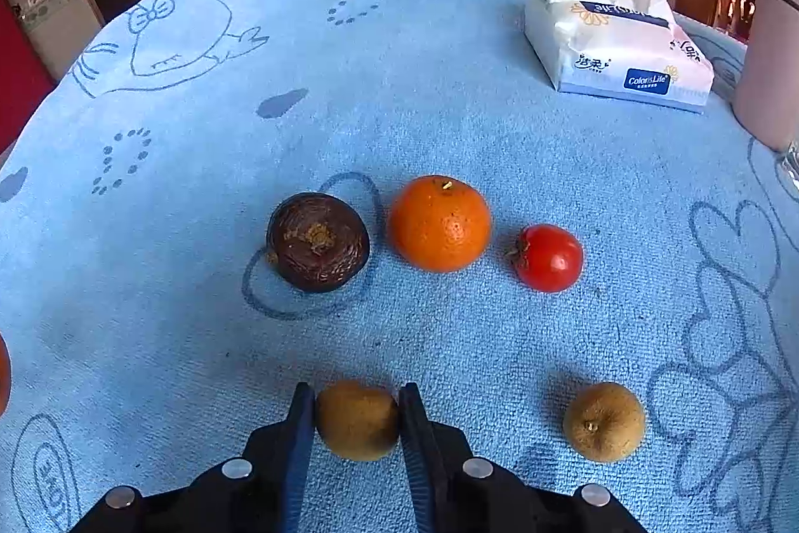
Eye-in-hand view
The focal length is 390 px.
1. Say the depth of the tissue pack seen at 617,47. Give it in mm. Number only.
157
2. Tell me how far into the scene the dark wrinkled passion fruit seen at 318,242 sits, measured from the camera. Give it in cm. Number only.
14.8
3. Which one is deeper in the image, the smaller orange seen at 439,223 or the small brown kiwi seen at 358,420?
smaller orange
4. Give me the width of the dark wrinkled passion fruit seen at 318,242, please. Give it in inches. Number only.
1.6
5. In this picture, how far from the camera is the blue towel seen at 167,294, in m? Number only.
0.176
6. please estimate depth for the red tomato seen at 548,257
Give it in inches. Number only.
5.1
